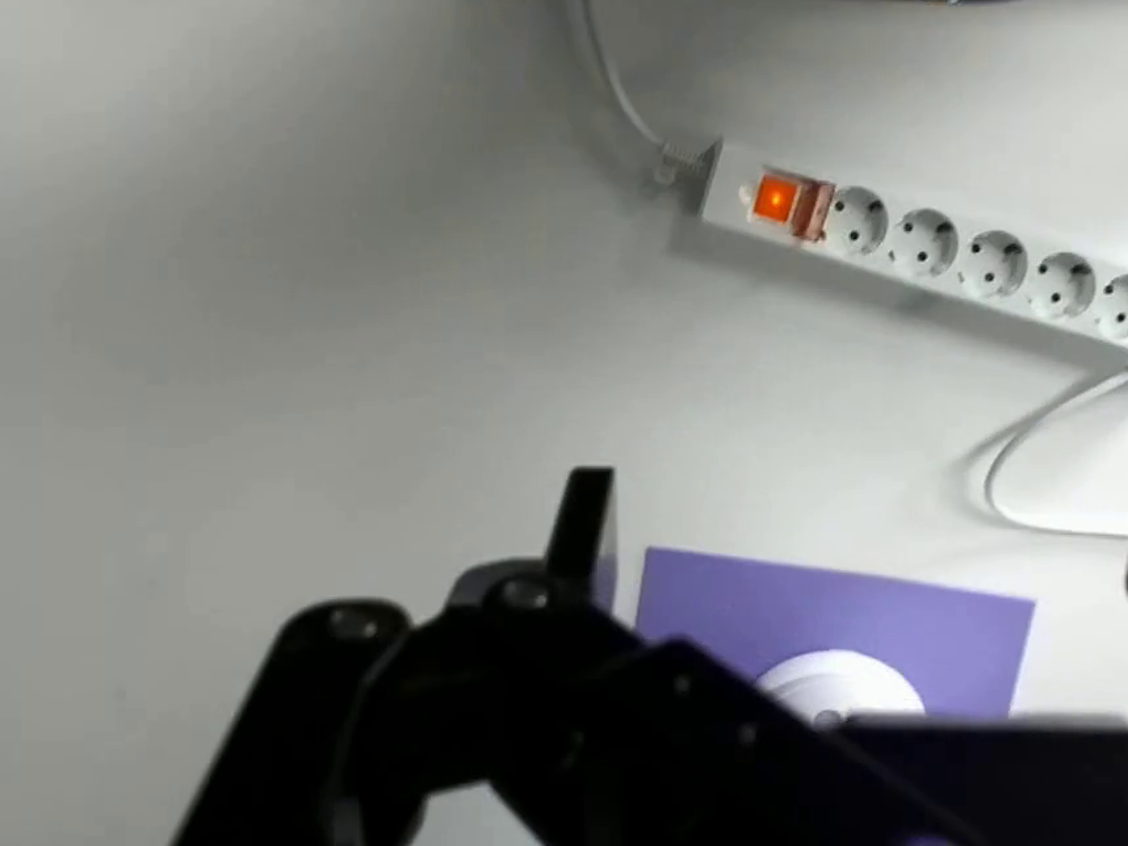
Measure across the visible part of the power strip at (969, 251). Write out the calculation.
Actual span ~ 4.6 cm
Edges: (956, 297), (980, 218)
Span in pixels = sqrt((980 - 956)**2 + (297 - 218)**2) = 83 px
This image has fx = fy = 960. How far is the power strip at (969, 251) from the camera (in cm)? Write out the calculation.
Distance = focal length * actual span / span in pixels = 960 * 4.6 / 83 = 53.2 cm
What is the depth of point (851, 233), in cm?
55.9
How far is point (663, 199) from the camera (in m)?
0.575
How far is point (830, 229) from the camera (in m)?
0.554
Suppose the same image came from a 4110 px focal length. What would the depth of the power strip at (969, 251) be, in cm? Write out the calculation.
Distance = focal length * actual span / span in pixels = 4110 * 4.6 / 83 = 227.8 cm
